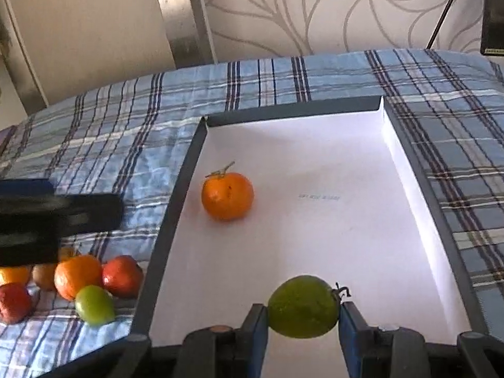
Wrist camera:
Suppose the robot picks up the red fruit @ (122,277), then the tangerine @ (226,192). Which way does its hand move between the picks, left or right? Format: JSON

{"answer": "right"}

Towing the green fruit @ (304,307) and the red fruit @ (122,277) away from the lens together, is the green fruit @ (304,307) the trailing one? Format: JSON

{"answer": "yes"}

If I tell someone standing where the camera is to look right of the tangerine @ (226,192) to find the red fruit @ (122,277), is that correct advice? Format: JSON

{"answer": "no"}

If an ultrasonic sensor beside the lens pinged both, which echo would return first: the tangerine @ (226,192) or the green fruit @ (304,307)? Format: JSON

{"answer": "the green fruit"}

